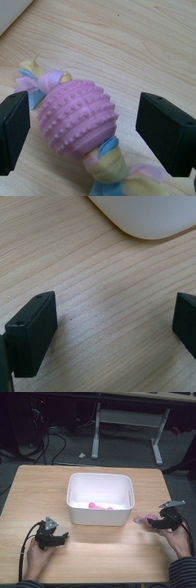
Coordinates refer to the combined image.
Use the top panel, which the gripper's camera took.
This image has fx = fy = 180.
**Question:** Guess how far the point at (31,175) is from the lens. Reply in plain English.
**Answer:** In this image, the depth of the point at (31,175) is roughly 137 mm.

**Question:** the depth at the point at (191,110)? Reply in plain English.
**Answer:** The image puts the point at (191,110) at a depth of 192 mm.

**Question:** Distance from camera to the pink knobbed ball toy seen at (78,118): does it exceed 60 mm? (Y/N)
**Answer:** Y

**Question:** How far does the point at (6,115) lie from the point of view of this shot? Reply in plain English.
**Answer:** From the viewpoint of this photo, the point at (6,115) is 68 mm away.

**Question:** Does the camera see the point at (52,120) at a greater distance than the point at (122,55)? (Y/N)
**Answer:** N

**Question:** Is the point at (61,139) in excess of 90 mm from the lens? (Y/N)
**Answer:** Y

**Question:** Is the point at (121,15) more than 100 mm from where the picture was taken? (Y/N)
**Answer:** Y

